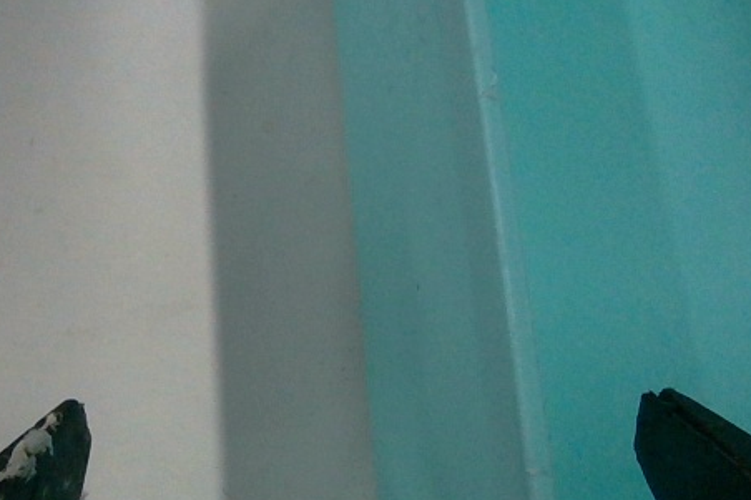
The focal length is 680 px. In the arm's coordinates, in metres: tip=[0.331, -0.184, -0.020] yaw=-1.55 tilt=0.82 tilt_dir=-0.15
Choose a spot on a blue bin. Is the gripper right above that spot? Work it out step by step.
Blue bin: at (584, 44)
Where the gripper would land: (293, 440)
Gap right in the image ≈ 0.095 m
Gap up in the image ≈ 0.121 m
Image right, in the arm's axes = (cos(yaw), sin(yaw)) = (cos(-1.55), sin(-1.55)) = (0.021, -1.000)
Image up, in the arm's axes = (-sin(yaw), cos(yaw)) = (1.000, 0.021)
Move = gap right × image right + gap up × image up = 0.095 × (0.021, -1.000) + 0.121 × (1.000, 0.021) = (0.123, -0.092) m
Target = tip + move = (0.331, -0.184) + (0.123, -0.092) = (0.454, -0.276) m
Distance to move = √(0.123² + (-0.092)²) = 0.154 m
Lined up (within 0.02 m)? 0.154 ≥ 0.02, so no
